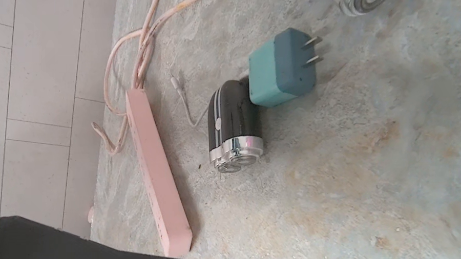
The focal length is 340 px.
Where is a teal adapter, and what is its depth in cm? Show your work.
Pixel: (283, 61)
Endpoints: (249, 66), (314, 69)
Span in pixels = sqrt((314 - 249)^2 + (69 - 66)^2) = 65 px
Real span: about 5.1 cm
Distance from the camera = focal length * real span / span in pixels = 340 * 5.1 / 65 = 26.7 cm
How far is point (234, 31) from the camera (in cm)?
34.3
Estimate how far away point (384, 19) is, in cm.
21.4
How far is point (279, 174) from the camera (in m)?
0.283
